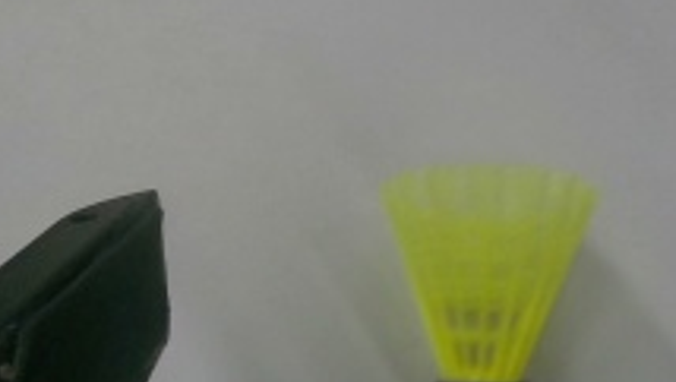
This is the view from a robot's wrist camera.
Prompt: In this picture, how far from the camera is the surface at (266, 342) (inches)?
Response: 8.5

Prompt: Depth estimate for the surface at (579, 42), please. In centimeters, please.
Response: 27.7

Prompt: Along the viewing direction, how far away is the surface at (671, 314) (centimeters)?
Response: 22.0

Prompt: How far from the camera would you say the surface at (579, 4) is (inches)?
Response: 11.3

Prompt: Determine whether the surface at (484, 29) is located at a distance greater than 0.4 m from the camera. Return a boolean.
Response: false

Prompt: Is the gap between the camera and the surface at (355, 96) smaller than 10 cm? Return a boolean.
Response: false

